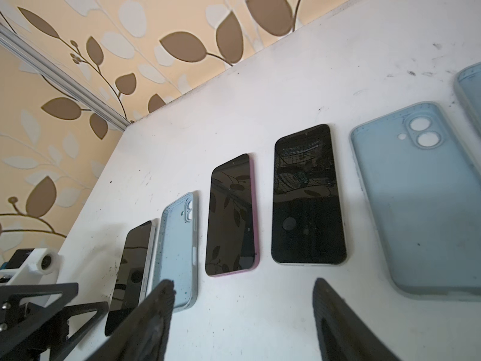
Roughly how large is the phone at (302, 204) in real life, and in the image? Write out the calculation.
Real size ≈ 14.4 cm
Endpoints: (294, 133), (310, 263)
Size in pixels = √((310 - 294)² + (263 - 133)²) = 131 px
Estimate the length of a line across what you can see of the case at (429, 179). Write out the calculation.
Real size ≈ 15.0 cm
Endpoints: (406, 108), (466, 292)
Size in pixels = √((466 - 406)² + (292 - 108)²) = 194 px
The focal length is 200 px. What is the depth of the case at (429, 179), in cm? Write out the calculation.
Depth = focal length × real size / size in pixels = 200 × 15.0 / 194 = 15.5 cm
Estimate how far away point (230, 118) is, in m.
0.381
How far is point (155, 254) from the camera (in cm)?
31.4
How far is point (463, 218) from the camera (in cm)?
14.3
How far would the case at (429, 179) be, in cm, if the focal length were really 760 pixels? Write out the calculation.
Depth = focal length × real size / size in pixels = 760 × 15.0 / 194 = 58.8 cm
